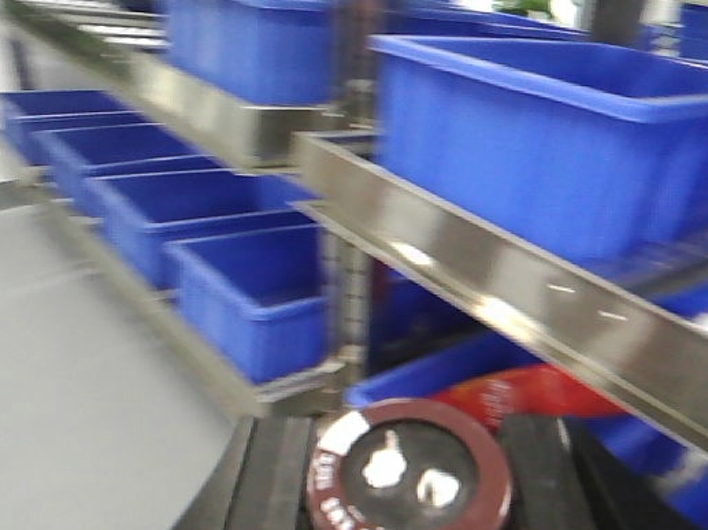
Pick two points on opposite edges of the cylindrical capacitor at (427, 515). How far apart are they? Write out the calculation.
Real size ~ 2.8 cm
Edges: (308, 515), (510, 515)
Size in the image = 510 - 308 = 202 px
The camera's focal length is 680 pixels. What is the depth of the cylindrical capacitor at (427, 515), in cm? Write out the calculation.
Distance from the camera = focal length * real size / size in the image = 680 * 2.8 / 202 = 9.4 cm
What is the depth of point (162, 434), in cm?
156.2
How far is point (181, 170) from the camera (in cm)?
185.6
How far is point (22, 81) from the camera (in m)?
2.154
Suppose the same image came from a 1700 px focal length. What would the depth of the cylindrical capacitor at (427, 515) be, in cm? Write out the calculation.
Distance from the camera = focal length * real size / size in the image = 1700 * 2.8 / 202 = 23.6 cm
